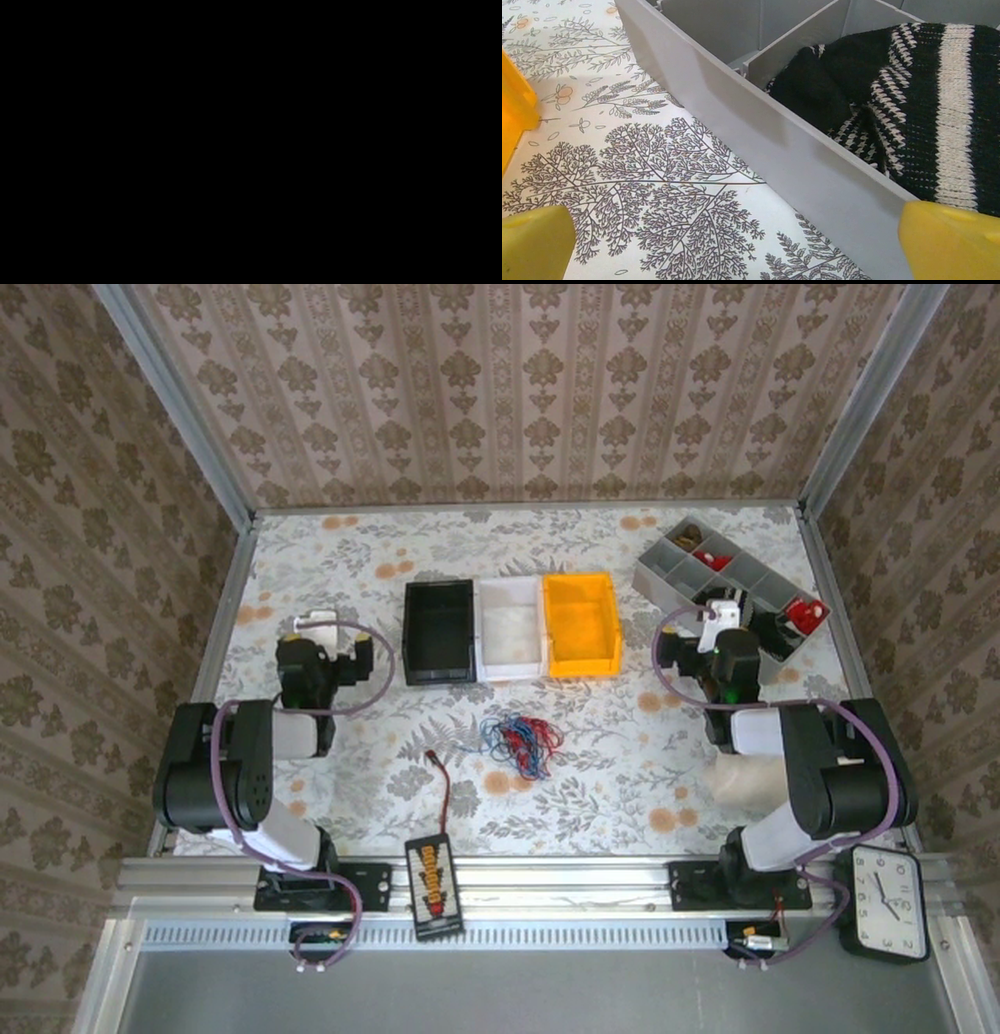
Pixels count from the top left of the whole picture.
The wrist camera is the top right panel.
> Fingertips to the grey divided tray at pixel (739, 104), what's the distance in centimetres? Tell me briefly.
I'd put it at 5.7 centimeters.
